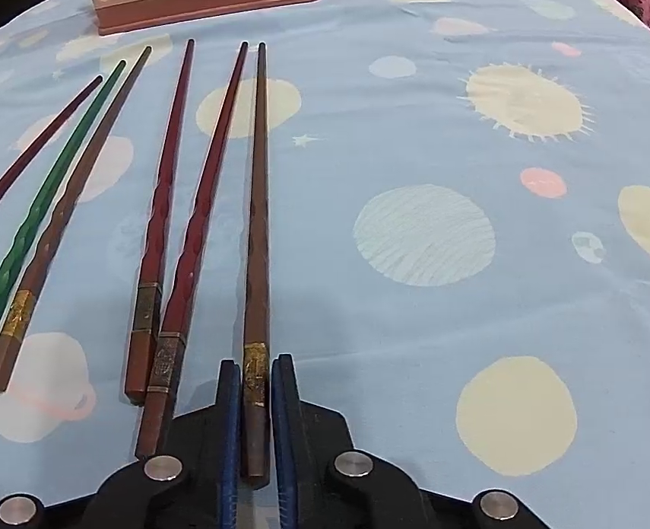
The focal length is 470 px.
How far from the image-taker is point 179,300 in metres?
0.14

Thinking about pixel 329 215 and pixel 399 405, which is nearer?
pixel 399 405

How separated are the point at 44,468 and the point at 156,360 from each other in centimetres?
4.9

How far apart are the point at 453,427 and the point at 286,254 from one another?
78 mm

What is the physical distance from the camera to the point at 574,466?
0.10 metres

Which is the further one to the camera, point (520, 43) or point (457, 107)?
point (520, 43)

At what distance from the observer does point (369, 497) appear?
2.82 inches

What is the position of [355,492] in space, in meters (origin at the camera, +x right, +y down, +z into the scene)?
(0.006, 0.038, 0.074)

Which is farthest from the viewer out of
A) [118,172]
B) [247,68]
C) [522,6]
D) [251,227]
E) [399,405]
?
[522,6]

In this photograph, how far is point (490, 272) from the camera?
0.484ft

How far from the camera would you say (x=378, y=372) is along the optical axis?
12.9cm

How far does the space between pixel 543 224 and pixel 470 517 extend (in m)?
0.12

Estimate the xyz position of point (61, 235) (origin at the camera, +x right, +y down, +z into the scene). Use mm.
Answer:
(-107, -12, 171)

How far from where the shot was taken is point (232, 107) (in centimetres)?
21.7

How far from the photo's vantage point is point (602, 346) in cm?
12.7

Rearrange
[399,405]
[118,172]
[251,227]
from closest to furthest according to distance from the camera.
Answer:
1. [399,405]
2. [251,227]
3. [118,172]

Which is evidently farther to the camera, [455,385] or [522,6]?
[522,6]

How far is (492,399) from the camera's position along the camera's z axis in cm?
12.1

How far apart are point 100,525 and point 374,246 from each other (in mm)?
120

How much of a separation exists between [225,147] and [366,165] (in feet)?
0.21

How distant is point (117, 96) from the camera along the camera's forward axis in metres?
0.23

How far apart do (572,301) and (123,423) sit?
0.14m

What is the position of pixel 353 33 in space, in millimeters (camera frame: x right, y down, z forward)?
(21, -140, 264)
